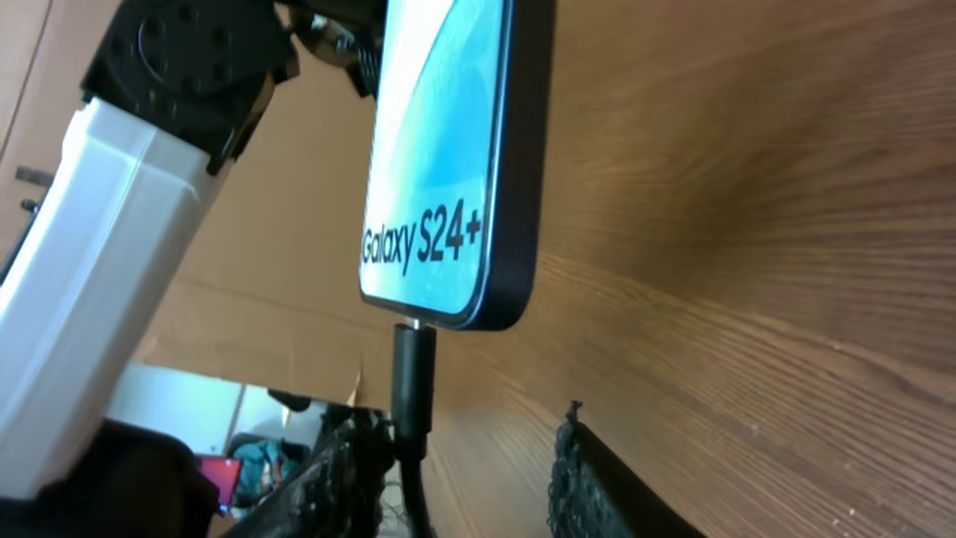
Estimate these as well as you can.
[request] What lateral correction lines the TCP up with the phone located at (456, 171)?
[reply] 0.1 inches left or so.
[request] What forward advance puts the fingertips level with the phone located at (456, 171)?
[reply] Around 0.3 inches to go.
[request] In the camera on the hand, the phone located at (456, 171) is how much up or down from the gripper center line?
[reply] That's 2.1 inches up, gripper frame.
